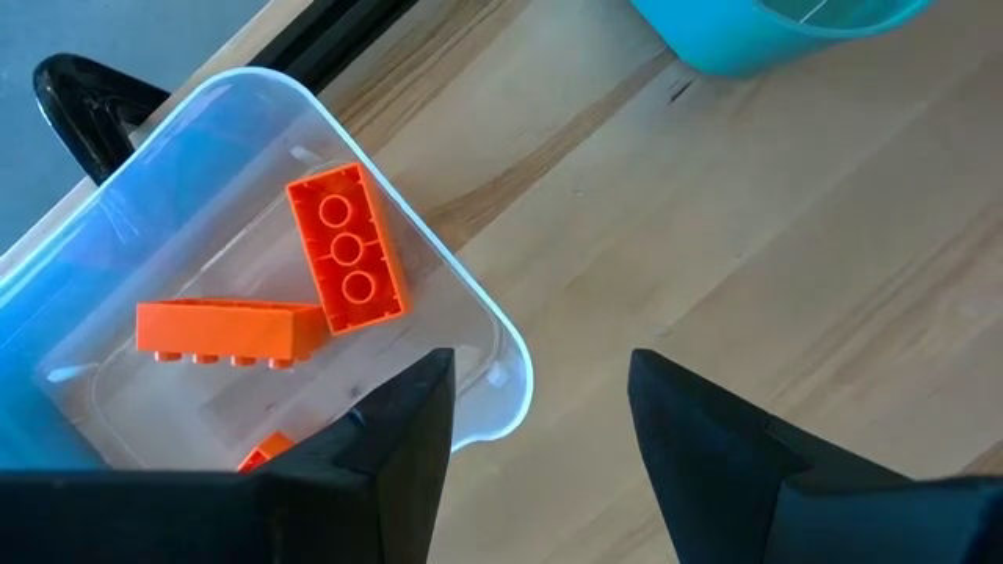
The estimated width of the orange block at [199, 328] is 2.3cm.
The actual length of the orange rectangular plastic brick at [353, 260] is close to 6.4cm.
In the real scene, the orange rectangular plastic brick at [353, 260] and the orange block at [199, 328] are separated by 6.5cm, point to point.
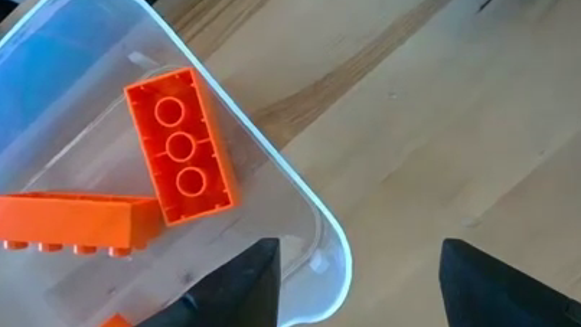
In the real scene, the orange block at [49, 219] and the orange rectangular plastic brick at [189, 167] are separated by 6.2cm, point to point.
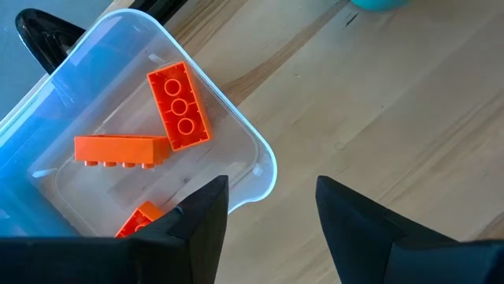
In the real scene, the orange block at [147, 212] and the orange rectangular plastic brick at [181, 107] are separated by 9.4cm, point to point.
